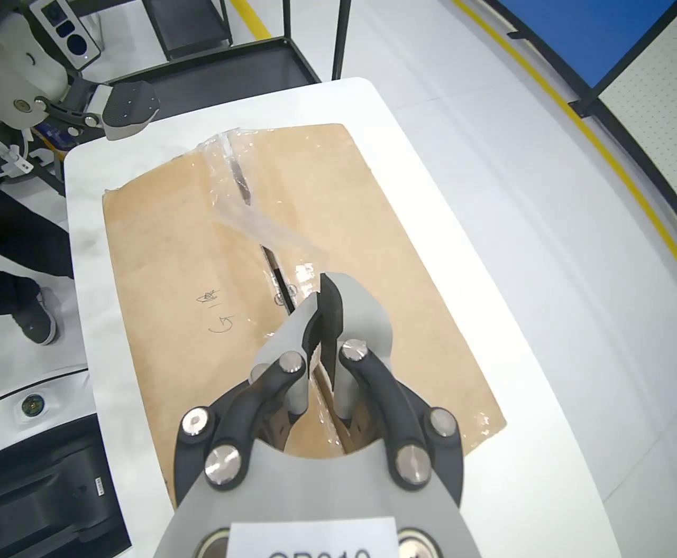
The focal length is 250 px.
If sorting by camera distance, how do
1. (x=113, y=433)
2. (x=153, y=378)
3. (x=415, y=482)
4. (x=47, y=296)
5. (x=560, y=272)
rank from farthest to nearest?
(x=560, y=272)
(x=47, y=296)
(x=113, y=433)
(x=153, y=378)
(x=415, y=482)

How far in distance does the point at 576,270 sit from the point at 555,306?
0.255 metres

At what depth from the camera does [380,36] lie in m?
1.447

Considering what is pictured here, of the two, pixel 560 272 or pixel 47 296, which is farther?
pixel 560 272

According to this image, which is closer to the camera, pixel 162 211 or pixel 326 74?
pixel 162 211

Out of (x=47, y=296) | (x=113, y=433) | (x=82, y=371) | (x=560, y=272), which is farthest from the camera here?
(x=560, y=272)

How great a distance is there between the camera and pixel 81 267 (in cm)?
35.9

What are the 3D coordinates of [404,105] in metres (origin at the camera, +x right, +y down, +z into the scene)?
(0.377, -0.909, 1.303)

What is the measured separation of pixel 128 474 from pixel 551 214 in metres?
1.749

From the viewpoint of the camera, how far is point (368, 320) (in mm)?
98

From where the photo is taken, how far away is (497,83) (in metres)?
1.480

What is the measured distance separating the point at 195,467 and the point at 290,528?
29mm

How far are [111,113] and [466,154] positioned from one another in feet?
4.816

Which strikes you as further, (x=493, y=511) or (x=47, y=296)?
(x=47, y=296)

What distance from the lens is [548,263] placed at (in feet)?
3.787

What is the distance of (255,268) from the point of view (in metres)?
0.203

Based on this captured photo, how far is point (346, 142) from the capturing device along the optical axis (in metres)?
0.257

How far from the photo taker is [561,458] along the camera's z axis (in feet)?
1.093

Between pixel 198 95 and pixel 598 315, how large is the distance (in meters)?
1.795

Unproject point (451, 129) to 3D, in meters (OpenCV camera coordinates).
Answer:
(0.630, -0.786, 1.306)

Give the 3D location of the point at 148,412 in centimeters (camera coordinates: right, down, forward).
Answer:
(-12.6, 9.1, 17.2)

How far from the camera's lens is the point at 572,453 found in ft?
1.102

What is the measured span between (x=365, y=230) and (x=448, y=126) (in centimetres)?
144.4
